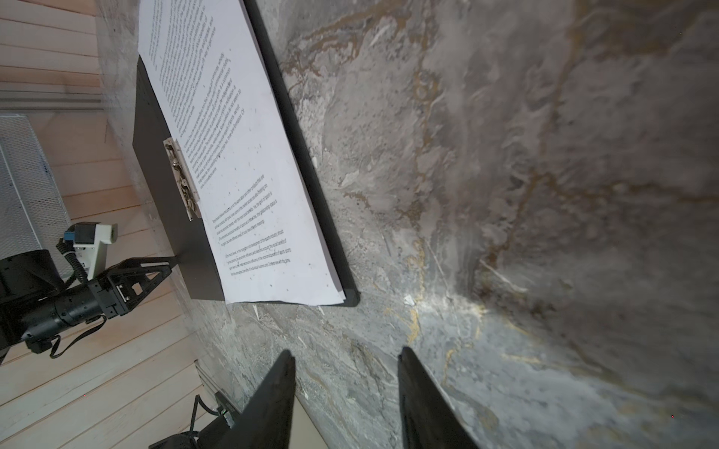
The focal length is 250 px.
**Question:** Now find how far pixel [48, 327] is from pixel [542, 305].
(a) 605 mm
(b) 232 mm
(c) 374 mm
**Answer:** a

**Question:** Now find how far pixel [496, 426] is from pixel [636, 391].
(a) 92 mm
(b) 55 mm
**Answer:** b

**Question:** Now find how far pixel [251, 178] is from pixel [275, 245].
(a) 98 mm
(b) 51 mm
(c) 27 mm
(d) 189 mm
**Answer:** b

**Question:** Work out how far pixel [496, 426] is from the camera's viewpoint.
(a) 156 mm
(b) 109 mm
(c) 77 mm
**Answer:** b

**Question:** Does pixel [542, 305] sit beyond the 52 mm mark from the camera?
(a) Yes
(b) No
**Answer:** a

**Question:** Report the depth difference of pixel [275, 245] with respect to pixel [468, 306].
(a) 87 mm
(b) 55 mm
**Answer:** a

